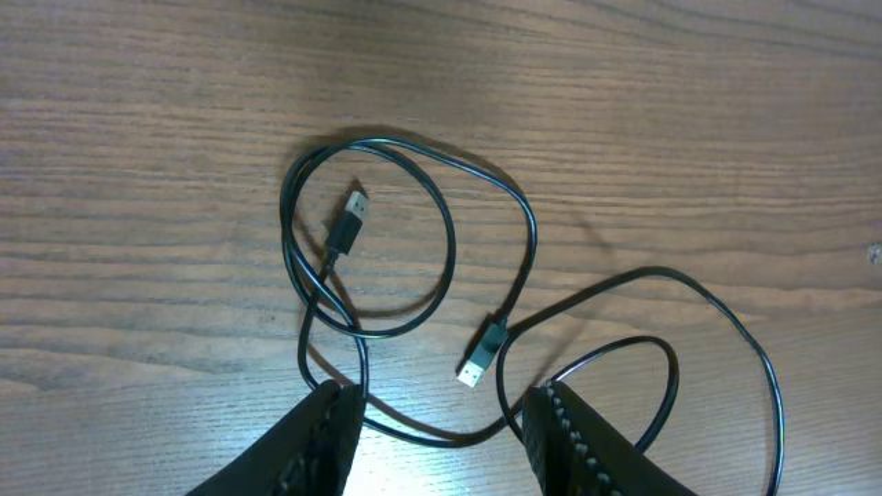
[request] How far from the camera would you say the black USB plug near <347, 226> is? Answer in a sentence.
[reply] That's 24.0 cm.
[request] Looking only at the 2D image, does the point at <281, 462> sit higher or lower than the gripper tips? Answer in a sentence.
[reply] In the 2D image, the point at <281, 462> appears lower than the gripper tips.
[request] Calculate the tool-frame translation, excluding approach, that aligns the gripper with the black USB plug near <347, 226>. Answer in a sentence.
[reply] The gripper should go 5.1 cm to the left and 2.3 cm down.
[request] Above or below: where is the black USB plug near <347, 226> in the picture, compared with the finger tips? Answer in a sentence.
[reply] In the picture, the black USB plug near <347, 226> is above the finger tips.
